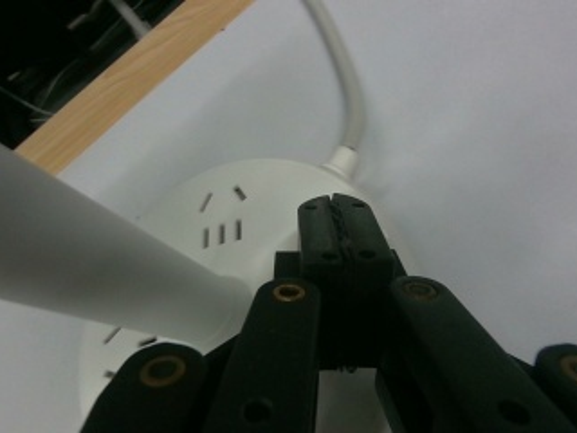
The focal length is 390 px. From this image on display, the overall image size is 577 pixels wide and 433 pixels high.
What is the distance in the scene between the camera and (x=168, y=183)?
201 millimetres

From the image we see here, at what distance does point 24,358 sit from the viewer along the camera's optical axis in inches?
7.48

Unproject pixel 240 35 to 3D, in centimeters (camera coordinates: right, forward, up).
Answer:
(-2.8, 23.0, 10.6)

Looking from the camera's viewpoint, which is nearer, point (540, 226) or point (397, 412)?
point (397, 412)

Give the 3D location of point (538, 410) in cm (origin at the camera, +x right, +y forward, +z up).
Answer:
(2.9, 4.5, -2.3)

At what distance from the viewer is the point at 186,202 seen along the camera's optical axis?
14.8cm

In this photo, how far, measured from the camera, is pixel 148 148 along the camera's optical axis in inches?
8.64

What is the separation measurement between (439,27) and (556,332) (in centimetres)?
13.5

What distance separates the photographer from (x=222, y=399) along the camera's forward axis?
0.05 meters

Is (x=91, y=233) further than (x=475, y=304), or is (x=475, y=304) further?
(x=475, y=304)

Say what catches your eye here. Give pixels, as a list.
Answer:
- white cable [345,89]

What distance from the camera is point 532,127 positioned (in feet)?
0.46

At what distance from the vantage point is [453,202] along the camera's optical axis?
0.14 metres

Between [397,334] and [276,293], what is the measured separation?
2.2 centimetres

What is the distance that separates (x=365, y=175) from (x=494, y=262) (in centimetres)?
5.8

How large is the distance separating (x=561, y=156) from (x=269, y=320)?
124mm

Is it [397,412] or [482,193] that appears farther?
[482,193]

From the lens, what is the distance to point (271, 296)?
6.9cm
